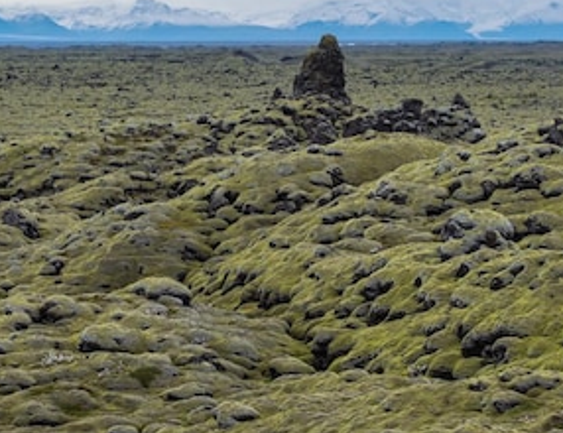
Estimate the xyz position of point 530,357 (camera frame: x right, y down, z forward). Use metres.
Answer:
(8.49, 4.82, 41.17)

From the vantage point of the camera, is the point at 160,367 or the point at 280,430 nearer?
the point at 280,430

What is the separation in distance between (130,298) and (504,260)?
644 inches

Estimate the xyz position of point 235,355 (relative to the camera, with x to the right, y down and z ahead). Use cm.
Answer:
(-180, 537, 4574)

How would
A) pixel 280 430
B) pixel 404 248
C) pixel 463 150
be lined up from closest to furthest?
1. pixel 280 430
2. pixel 404 248
3. pixel 463 150

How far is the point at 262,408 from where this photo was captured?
3943 cm

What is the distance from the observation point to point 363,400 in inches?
1523

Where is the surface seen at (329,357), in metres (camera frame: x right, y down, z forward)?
(1.88, 5.55, 46.84)

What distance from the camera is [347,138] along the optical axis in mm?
80441

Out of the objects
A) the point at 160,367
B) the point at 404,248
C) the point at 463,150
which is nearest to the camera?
the point at 160,367

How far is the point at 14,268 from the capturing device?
62.5 metres

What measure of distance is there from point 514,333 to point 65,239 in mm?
30131

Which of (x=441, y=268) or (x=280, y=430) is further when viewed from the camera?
(x=441, y=268)

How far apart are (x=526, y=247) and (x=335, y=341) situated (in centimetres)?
1022

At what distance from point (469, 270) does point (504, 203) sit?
9.41m

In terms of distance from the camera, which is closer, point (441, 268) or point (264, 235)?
point (441, 268)

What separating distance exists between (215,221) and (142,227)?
4.70 m

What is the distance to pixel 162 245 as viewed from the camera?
61902mm

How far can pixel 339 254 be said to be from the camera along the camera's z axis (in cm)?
5545

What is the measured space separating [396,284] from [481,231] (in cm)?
552

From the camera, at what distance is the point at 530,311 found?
1733 inches

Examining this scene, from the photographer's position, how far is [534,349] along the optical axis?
41527mm

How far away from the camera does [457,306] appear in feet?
152
